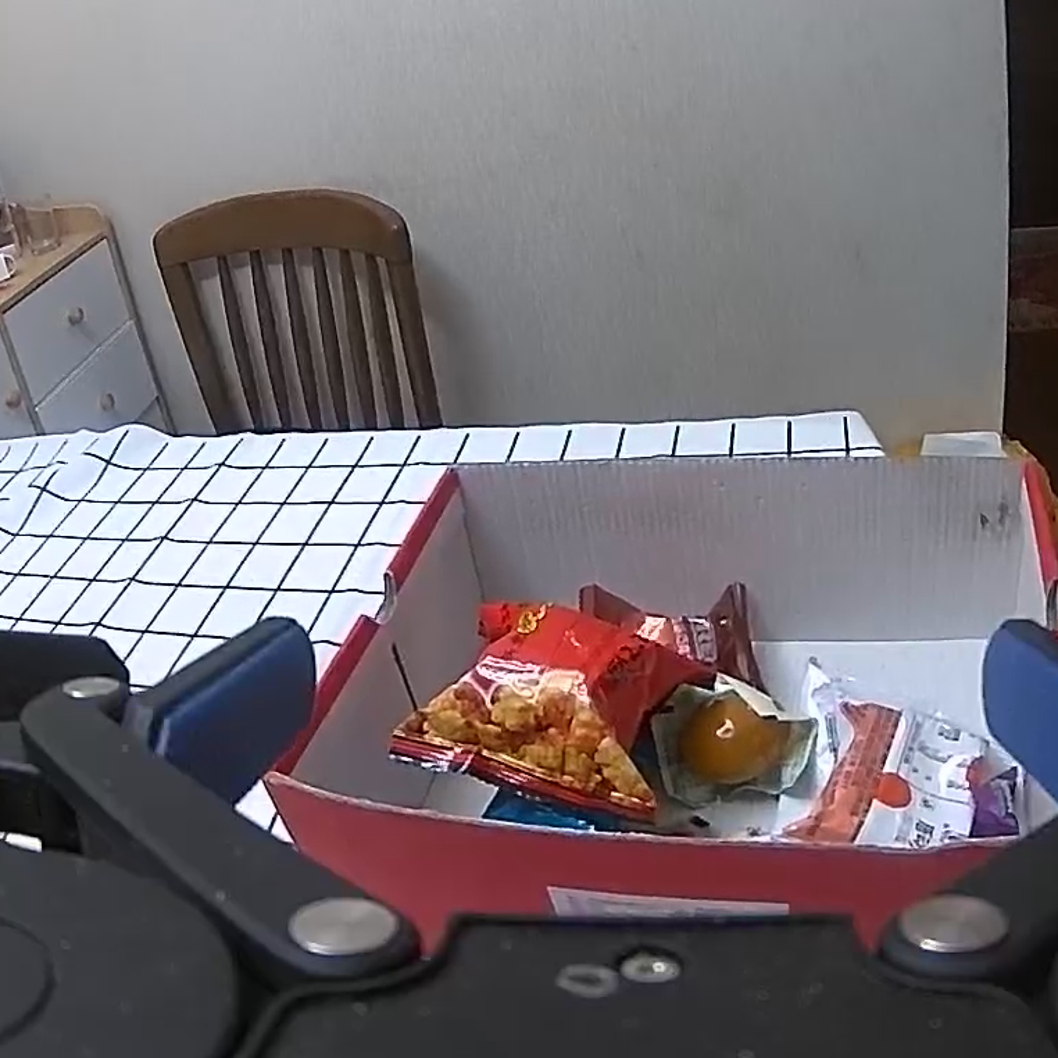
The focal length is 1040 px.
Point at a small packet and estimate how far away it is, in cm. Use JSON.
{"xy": [547, 717], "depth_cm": 35.8}
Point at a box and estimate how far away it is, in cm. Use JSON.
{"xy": [879, 567], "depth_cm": 48.0}
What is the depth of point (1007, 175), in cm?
130.5
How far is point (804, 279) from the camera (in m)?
1.393
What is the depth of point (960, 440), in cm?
143.7
